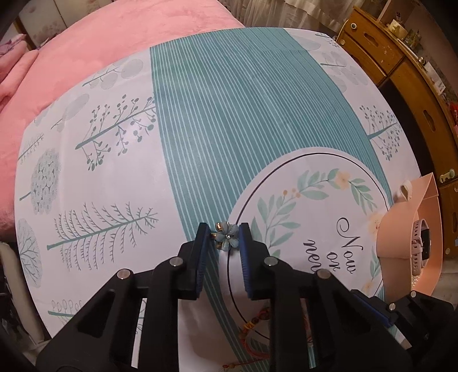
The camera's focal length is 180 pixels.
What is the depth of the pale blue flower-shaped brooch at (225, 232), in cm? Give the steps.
True size ≈ 2.2 cm
Endpoints: (225, 221), (225, 251)
Size in the image = 251 - 221 = 30 px
Depth = focal length * true size / size in the image = 180 * 2.2 / 30 = 13.2 cm
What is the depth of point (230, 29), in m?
0.20
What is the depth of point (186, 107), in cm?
15.7
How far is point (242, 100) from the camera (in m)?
0.16
